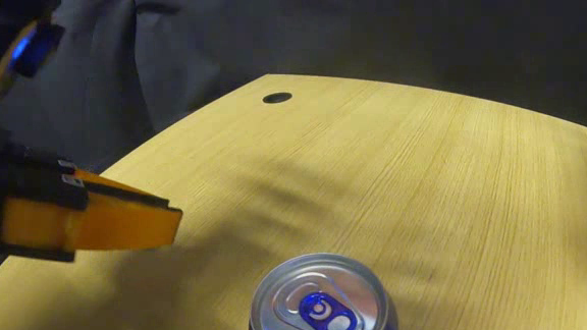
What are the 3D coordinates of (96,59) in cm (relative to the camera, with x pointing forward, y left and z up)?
(49.4, 36.2, 23.8)

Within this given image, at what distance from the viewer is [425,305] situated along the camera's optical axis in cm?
20.4

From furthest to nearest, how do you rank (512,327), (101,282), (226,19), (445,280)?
(226,19) > (101,282) > (445,280) > (512,327)

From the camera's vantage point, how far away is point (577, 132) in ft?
1.235

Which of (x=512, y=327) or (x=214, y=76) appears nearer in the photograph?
(x=512, y=327)

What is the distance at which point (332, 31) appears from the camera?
0.572 m

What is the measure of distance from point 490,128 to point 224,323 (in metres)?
0.439

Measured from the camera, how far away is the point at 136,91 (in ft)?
2.038

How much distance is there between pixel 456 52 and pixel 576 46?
0.204 meters

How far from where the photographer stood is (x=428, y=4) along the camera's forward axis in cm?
43.2

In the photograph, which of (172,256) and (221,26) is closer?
(172,256)

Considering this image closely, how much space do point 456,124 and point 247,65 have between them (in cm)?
45.9

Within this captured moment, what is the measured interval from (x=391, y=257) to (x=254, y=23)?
0.596 m

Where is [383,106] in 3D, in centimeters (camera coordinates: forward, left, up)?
(50.6, -14.0, 11.1)

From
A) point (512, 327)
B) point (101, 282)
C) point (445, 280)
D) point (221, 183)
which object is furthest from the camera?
point (221, 183)

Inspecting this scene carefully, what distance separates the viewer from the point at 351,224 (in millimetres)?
293

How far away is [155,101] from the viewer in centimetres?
66.4

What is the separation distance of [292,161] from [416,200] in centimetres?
16.0

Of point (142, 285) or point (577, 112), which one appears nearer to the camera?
point (142, 285)

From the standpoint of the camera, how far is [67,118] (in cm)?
50.7

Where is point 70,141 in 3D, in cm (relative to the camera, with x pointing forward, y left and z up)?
(53.7, 43.8, 7.9)

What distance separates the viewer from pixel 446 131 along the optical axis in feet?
1.367

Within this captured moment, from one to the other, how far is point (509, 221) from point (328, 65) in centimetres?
49.7
